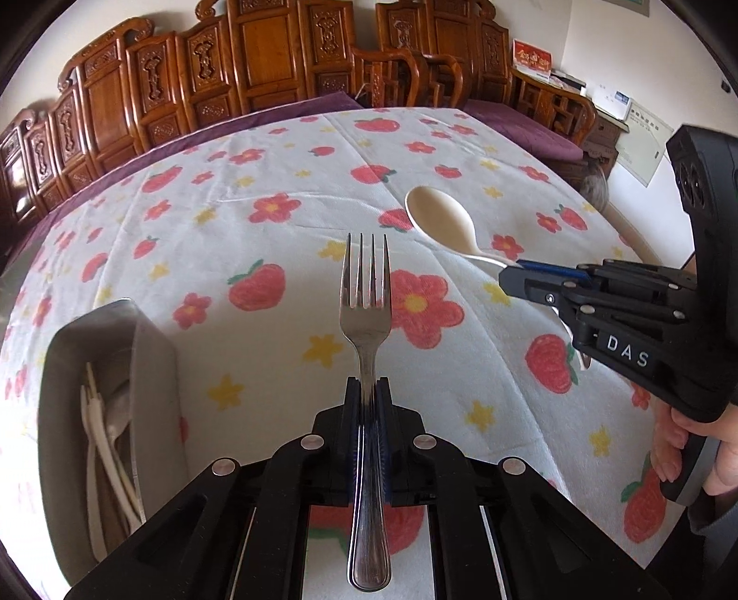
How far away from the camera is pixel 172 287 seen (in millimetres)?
221

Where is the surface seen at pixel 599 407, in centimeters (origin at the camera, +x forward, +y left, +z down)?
(16.0, -18.3, 8.1)

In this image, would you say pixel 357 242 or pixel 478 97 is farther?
pixel 478 97

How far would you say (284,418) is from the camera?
16.1 cm

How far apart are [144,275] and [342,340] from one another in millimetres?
224

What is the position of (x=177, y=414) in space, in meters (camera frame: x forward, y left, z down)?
(0.152, 0.130, 0.076)

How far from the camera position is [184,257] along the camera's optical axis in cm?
24.3

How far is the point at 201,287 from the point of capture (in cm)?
22.0

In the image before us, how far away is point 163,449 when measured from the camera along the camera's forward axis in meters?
0.117

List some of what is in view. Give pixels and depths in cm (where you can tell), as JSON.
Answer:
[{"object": "bench", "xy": [267, 55]}, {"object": "spoon", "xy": [443, 224], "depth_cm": 19.9}, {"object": "metal fork", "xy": [365, 324], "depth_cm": 14.3}, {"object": "grey utensil holder", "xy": [149, 351], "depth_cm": 14.0}]

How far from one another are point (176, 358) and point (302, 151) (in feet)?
1.068

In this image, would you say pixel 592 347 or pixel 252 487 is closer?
pixel 252 487

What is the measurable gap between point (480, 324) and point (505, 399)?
0.196 feet

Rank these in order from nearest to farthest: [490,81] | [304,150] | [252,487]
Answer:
[252,487]
[304,150]
[490,81]

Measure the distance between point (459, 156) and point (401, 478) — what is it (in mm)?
425

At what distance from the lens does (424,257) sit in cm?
24.3

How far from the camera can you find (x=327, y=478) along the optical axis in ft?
0.225

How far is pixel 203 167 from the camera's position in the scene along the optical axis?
36.3 cm
